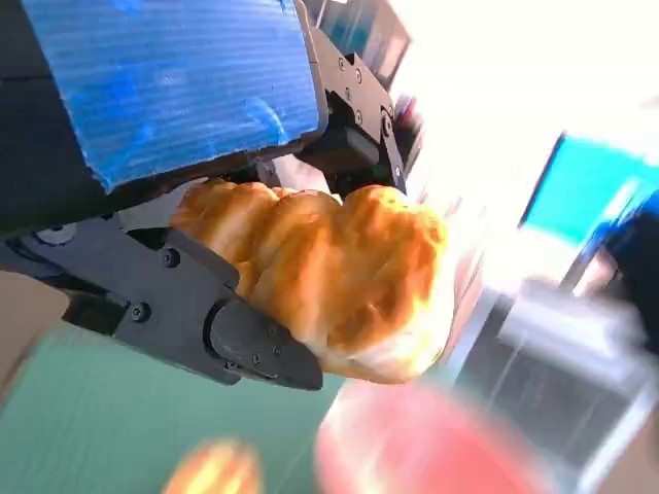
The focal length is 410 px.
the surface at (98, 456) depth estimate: 36.7 cm
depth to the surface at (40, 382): 42.4 cm
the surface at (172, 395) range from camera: 47.0 cm
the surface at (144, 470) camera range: 36.9 cm
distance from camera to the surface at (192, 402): 47.0 cm
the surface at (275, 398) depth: 52.6 cm
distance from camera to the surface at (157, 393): 46.5 cm
